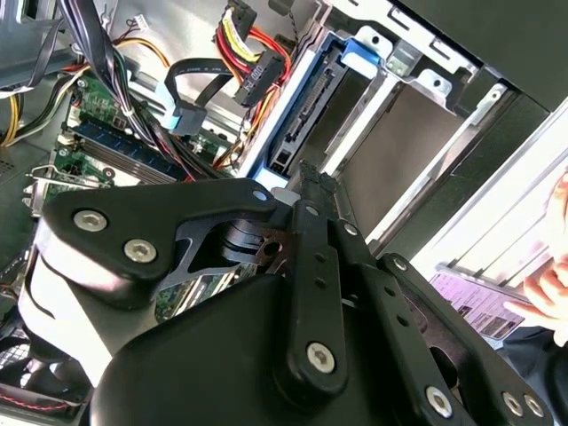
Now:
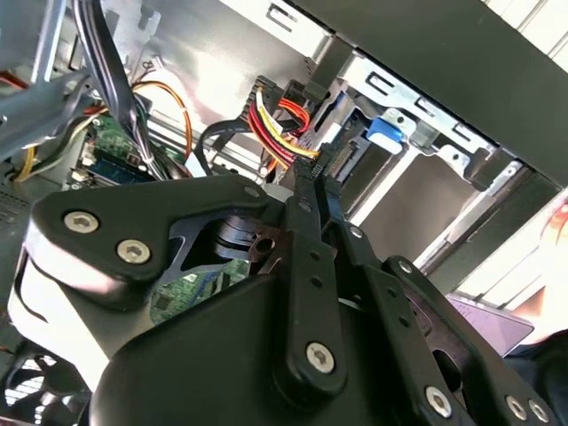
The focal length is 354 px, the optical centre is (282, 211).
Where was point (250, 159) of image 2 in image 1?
[237, 123]
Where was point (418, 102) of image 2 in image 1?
[391, 13]
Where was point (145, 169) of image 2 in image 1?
[132, 132]
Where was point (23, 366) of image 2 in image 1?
[10, 334]
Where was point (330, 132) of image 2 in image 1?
[304, 61]
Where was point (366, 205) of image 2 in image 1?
[345, 142]
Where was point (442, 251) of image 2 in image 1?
[426, 189]
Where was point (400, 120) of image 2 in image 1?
[375, 40]
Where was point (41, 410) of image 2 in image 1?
[28, 377]
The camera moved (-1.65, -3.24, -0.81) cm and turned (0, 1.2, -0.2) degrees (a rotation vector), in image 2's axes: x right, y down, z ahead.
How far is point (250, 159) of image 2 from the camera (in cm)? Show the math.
In image 1: (237, 123)
Lens distortion: small
Corrected for the turn = (237, 123) rotated by (0, -1.2, 0.2) degrees = (230, 123)
Shift in y = 123 − 159 = -36 px
Pixels from centre = 123 − 211 = -88 px
Depth = (focal length × move down − pixels from centre × move ahead) ÷ shift = (354 × (-3.24) − (-88) × (-0.81)) ÷ (-36) = (-1146.96 − 71.28) ÷ (-36) = -1218.24 ÷ (-36) = 33.8 cm
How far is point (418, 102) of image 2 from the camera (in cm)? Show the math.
In image 1: (391, 13)
Lens distortion: small
Corrected for the turn = (391, 13) rotated by (0, -1.2, 0.2) degrees = (384, 15)
Shift in y = 15 − 102 = -87 px
Pixels from centre = 15 − 211 = -196 px
Depth = (focal length × move down − pixels from centre × move ahead) ÷ shift = (354 × (-3.24) − (-196) × (-0.81)) ÷ (-87) = (-1146.96 − 158.76) ÷ (-87) = -1305.72 ÷ (-87) = 15.0 cm
